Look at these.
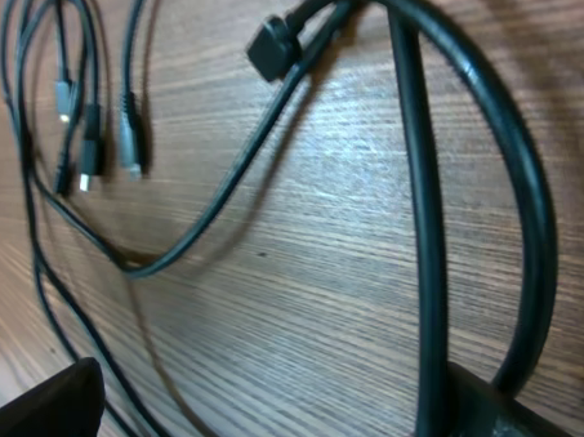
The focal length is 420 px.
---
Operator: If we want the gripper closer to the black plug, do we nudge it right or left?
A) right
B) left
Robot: B)
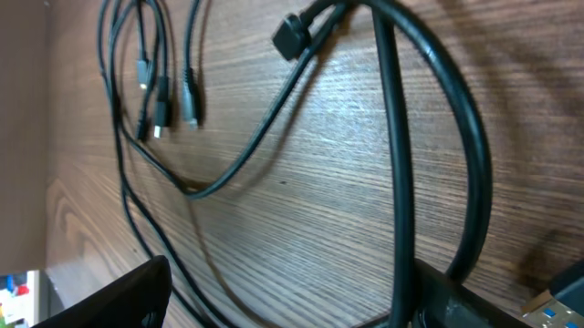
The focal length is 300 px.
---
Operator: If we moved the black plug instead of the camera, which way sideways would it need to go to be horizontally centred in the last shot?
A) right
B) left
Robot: A)
